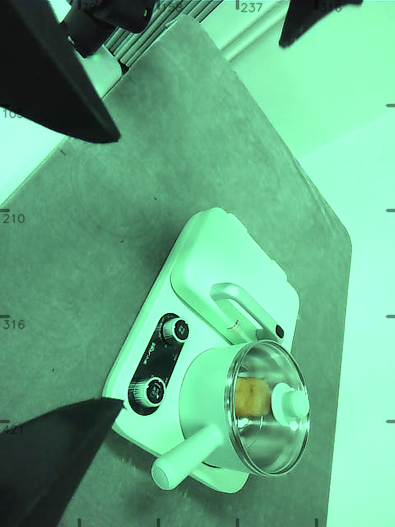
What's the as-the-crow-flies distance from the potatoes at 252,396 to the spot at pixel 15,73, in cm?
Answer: Taking depth into account, the potatoes at 252,396 and the spot at pixel 15,73 are 42.5 cm apart.
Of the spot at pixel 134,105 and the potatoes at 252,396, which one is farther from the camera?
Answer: In terms of distance to the camera, between the potatoes at 252,396 and the spot at pixel 134,105 the larger belongs to the spot at pixel 134,105.
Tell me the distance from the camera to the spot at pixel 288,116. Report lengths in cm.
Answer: Measured from the camera, the spot at pixel 288,116 is 159.7 cm away.
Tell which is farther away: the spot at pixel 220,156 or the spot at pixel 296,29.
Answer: Between the spot at pixel 220,156 and the spot at pixel 296,29, the one lying at greater depth is the spot at pixel 220,156.
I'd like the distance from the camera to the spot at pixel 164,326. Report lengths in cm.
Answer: Looking through the camera, the spot at pixel 164,326 is about 47.9 cm away.
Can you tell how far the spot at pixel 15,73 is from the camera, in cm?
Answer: The distance between the camera and the spot at pixel 15,73 comes out to 8.7 cm.
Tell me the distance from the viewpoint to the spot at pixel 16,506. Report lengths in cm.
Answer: Along the camera's viewing axis, the spot at pixel 16,506 is 7.3 cm out.
